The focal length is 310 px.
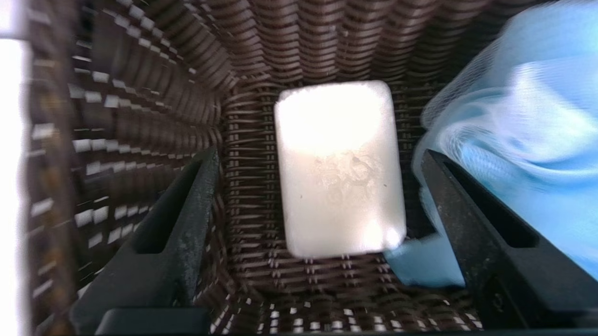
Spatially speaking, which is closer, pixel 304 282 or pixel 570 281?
pixel 570 281

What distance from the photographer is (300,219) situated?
0.179m

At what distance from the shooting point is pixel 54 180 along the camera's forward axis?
0.311 feet

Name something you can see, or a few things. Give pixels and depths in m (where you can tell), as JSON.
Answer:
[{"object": "white soap bar", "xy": [338, 170], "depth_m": 0.182}, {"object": "light-blue mesh bath pouf", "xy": [531, 113]}]

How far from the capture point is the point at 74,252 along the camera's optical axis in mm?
98

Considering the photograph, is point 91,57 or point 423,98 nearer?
point 91,57

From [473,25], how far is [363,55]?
5.5 cm

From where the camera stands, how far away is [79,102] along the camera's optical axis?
0.103 metres

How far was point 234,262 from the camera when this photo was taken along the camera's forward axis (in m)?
0.187

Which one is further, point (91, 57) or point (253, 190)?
point (253, 190)

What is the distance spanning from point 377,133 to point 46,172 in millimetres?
156

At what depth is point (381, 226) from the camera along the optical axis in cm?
17.9

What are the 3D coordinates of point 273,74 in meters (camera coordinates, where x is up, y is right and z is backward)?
(0.057, -0.016, -0.189)

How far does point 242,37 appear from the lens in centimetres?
15.6

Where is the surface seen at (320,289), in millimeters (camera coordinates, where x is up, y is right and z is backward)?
(-73, 13, -183)

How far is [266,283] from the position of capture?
185 millimetres

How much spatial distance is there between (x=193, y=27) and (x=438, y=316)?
0.628 ft

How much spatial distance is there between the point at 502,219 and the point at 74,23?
14.9 cm
